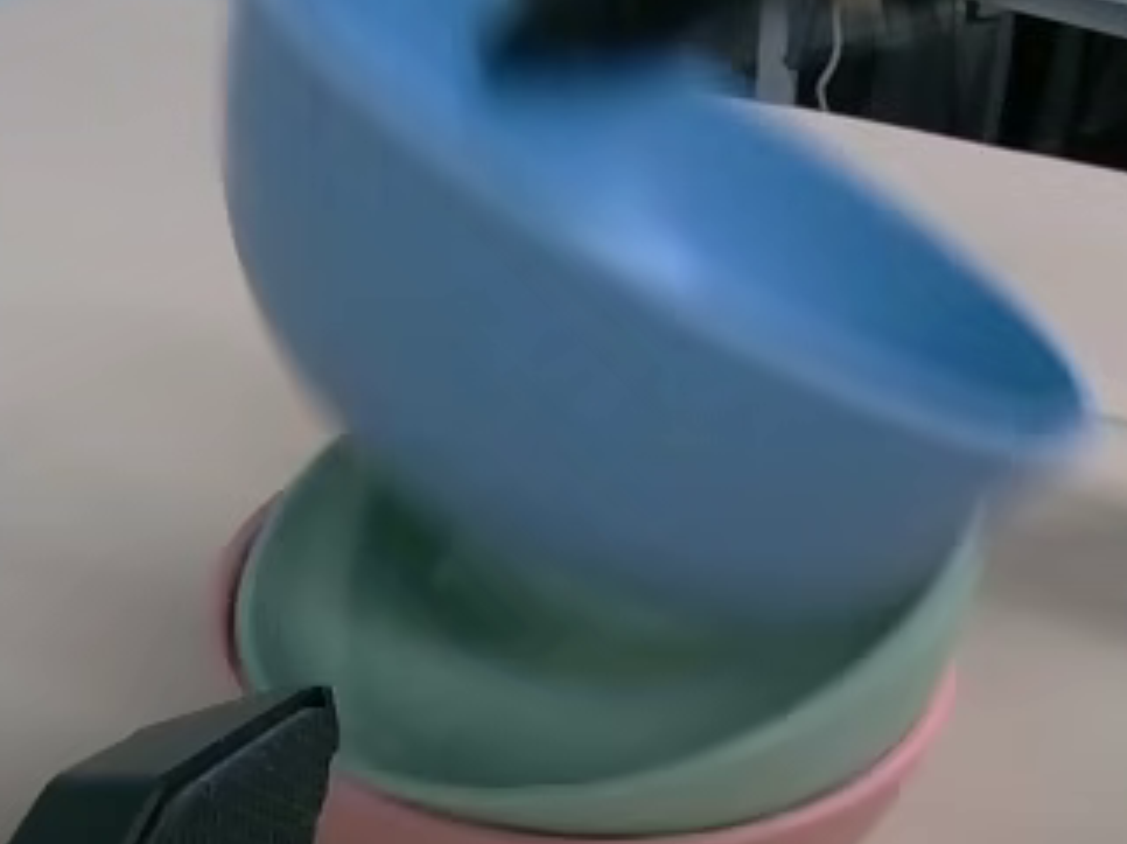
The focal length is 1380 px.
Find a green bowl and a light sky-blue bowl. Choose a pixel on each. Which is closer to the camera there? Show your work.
Green bowl: pixel (509, 698), depth ≈ 23.7 cm
Light sky-blue bowl: pixel (624, 330), depth ≈ 17.2 cm
Depths: 17.2 < 23.7
Closer: light sky-blue bowl
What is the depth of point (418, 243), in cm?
17.7
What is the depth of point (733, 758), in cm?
19.5
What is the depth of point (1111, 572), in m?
0.399
